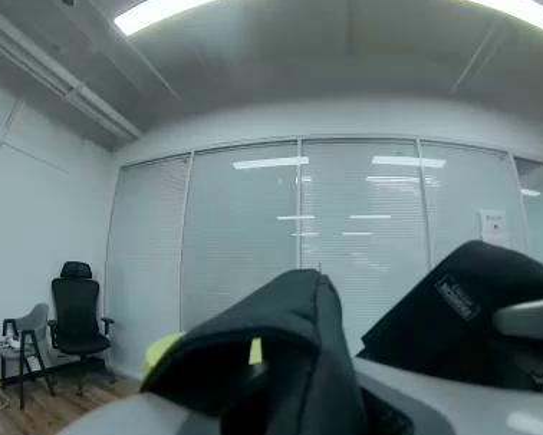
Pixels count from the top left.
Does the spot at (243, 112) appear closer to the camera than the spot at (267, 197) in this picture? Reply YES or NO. NO.
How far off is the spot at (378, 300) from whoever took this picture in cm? 148cm.
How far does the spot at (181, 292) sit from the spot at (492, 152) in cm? 338cm.
